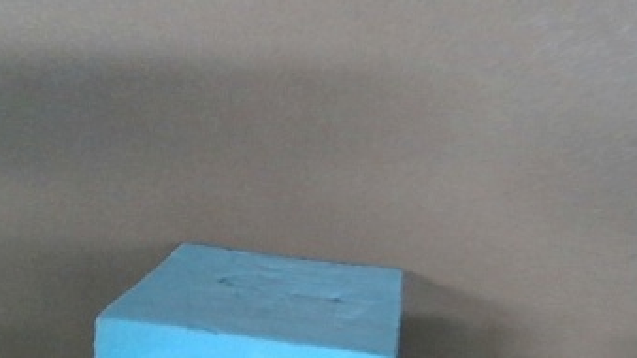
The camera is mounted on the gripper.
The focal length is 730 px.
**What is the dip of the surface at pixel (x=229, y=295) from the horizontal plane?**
about 88 degrees

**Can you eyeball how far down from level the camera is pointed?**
about 77 degrees

